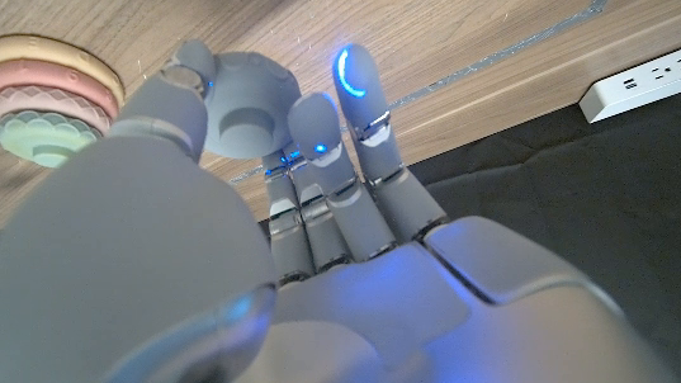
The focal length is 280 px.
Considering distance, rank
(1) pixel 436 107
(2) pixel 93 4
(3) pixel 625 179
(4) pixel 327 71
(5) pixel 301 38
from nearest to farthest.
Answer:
(2) pixel 93 4 → (5) pixel 301 38 → (4) pixel 327 71 → (1) pixel 436 107 → (3) pixel 625 179

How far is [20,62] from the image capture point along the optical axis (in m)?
0.205

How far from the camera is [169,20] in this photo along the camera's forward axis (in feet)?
0.745

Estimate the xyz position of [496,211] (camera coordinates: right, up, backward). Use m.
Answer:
(0.300, -0.036, -0.562)

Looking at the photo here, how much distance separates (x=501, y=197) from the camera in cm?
56.6

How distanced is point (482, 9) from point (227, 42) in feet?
0.828

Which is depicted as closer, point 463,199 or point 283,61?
point 283,61

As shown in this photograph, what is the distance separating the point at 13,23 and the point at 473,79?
470 millimetres

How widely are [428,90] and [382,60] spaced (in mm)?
106

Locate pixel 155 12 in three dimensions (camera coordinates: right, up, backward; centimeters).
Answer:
(-14.5, 12.9, -21.9)

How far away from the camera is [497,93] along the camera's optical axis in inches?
17.87

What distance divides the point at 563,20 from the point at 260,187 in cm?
50.8

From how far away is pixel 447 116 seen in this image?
48.1 centimetres

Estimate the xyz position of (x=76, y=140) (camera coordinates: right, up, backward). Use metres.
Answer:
(-0.215, 0.038, -0.222)

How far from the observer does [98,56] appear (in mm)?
240

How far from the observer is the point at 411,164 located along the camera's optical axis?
64.7 centimetres

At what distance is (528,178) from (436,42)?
36.8cm

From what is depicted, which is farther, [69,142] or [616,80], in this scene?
[616,80]

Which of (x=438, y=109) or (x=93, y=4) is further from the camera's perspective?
(x=438, y=109)

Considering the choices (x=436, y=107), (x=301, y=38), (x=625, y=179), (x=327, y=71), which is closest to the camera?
(x=301, y=38)

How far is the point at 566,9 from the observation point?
325 millimetres

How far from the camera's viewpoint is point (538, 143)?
22.30 inches

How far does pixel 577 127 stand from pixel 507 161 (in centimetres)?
12.4
